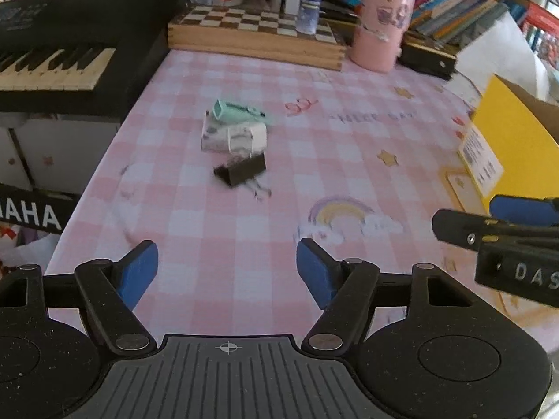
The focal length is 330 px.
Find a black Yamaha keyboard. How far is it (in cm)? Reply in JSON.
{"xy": [7, 51], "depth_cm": 45.9}
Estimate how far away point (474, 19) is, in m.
0.569
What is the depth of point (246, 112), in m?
0.327
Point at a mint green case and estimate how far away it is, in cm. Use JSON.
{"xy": [237, 109], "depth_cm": 32.2}
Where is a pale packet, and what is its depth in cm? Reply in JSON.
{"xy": [212, 137], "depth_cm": 31.0}
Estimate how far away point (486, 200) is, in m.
0.279
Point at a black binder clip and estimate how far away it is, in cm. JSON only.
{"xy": [241, 169], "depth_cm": 28.1}
